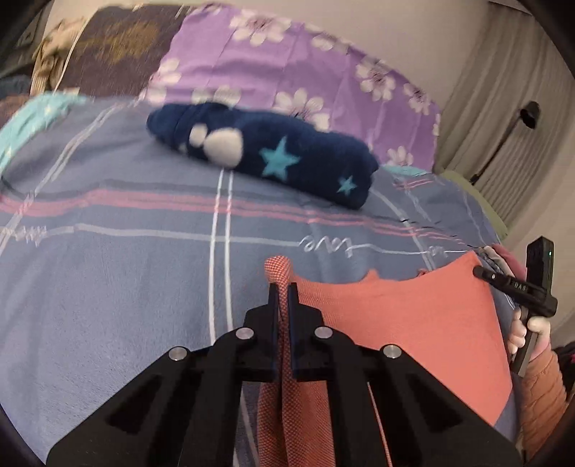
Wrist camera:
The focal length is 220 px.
> Point to the purple flowered pillow, then give the depth in millimeters.
(x=288, y=72), 698 mm
